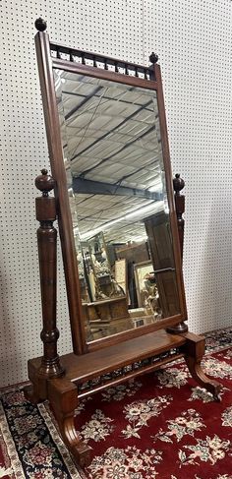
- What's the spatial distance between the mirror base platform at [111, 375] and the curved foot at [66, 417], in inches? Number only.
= 11.9
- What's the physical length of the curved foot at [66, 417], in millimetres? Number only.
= 341
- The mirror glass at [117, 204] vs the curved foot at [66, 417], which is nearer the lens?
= curved foot
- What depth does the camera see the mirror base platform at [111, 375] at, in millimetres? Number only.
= 1816
